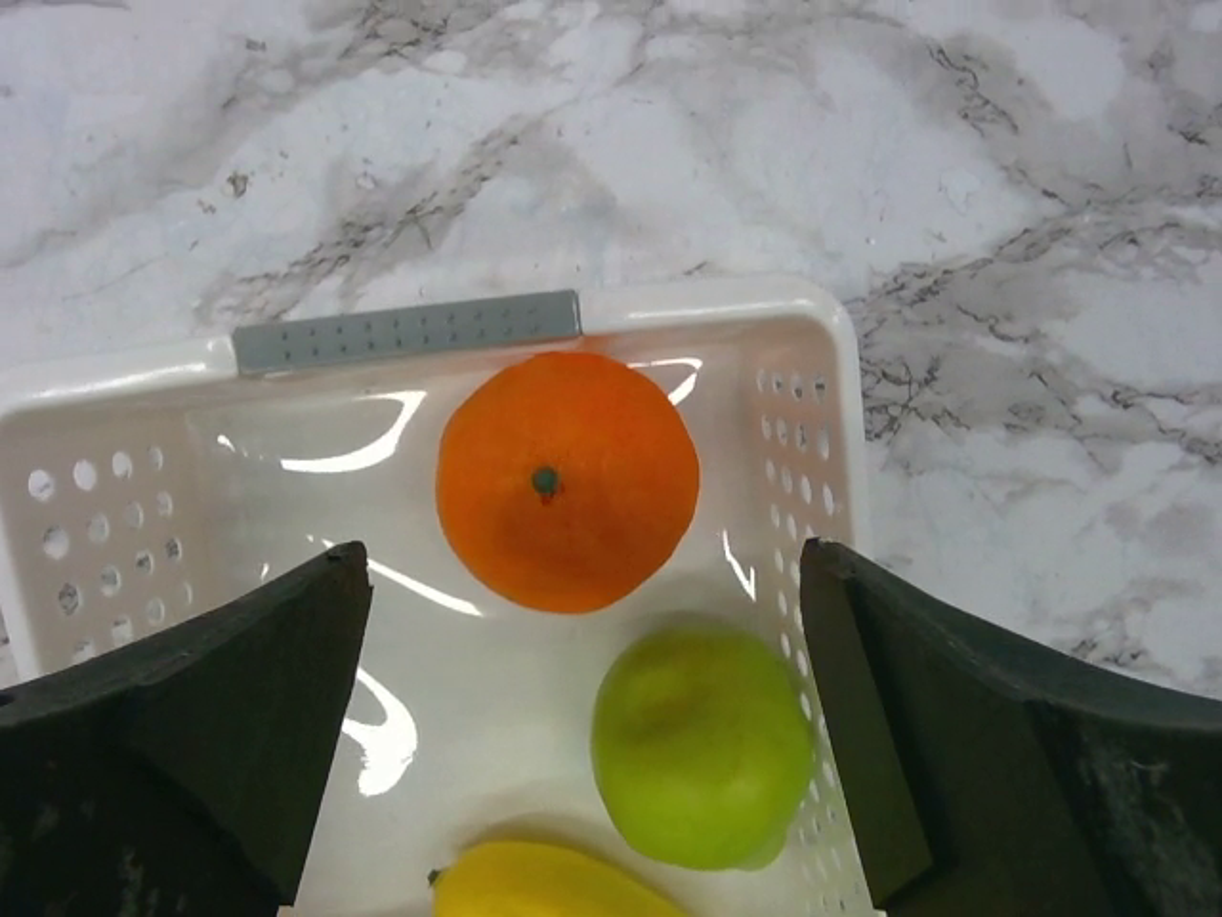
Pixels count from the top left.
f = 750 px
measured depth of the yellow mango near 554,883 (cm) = 24.5
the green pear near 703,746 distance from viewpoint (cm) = 21.2
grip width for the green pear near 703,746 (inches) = 2.6
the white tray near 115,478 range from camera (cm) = 21.0
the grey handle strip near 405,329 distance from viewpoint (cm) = 17.2
